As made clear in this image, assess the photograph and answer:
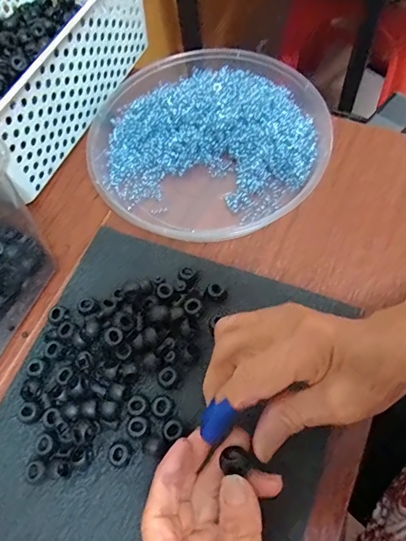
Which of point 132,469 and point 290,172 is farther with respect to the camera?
point 290,172

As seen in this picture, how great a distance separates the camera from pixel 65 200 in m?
0.426

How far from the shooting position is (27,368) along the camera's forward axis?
0.326 m

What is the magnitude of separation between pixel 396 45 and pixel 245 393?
0.777m

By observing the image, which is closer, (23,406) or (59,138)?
(23,406)

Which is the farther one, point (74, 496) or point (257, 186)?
point (257, 186)

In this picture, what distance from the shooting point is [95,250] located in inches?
15.01

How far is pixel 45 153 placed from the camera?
404mm

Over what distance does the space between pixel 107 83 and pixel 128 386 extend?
1.102ft

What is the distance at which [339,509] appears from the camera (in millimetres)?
292

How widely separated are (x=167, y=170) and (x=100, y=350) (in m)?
0.195

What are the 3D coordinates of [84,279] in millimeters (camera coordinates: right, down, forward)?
(-109, 8, 370)

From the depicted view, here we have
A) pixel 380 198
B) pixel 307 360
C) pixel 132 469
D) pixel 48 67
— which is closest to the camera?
pixel 307 360

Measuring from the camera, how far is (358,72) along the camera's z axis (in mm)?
751

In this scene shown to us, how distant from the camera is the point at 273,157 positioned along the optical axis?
1.286 feet

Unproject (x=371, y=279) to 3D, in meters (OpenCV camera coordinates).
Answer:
(0.149, 0.008, 0.355)

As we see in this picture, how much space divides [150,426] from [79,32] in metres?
0.359

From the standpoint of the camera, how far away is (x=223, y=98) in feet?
1.331

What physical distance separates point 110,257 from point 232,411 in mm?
209

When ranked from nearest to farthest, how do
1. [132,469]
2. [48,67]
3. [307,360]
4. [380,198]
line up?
[307,360], [132,469], [48,67], [380,198]

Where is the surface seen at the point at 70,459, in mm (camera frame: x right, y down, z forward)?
(-97, 138, 294)

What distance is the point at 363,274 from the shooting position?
0.359m

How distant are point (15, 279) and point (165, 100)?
23.3 centimetres
